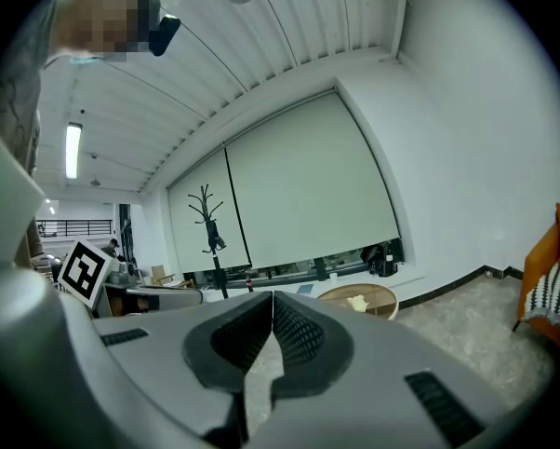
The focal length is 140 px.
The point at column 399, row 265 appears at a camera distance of 116.8 cm.
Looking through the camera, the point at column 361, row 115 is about 115.8 cm away.
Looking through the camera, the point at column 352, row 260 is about 194.7 cm away.
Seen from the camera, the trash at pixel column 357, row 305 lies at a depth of 73.5 cm.
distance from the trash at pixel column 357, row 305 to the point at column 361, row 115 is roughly 172.6 cm
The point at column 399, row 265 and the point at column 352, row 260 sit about 80.0 cm from each other.
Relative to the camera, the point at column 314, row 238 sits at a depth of 151.1 cm.
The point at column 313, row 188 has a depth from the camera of 151.0 cm.
